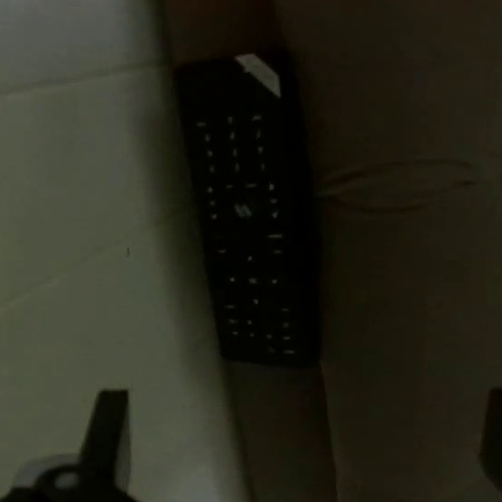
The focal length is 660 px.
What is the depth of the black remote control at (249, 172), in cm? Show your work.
True size ≈ 15.8 cm
Edge pixels: (231, 58), (282, 365)
Apparent size = √((282 − 231)² + (365 − 58)²) = 311 px
Depth = focal length × true size ÷ apparent size = 660 × 15.8 ÷ 311 = 33.5 cm
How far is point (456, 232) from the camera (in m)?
0.30
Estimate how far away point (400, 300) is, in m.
0.32
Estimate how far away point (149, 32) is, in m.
0.35
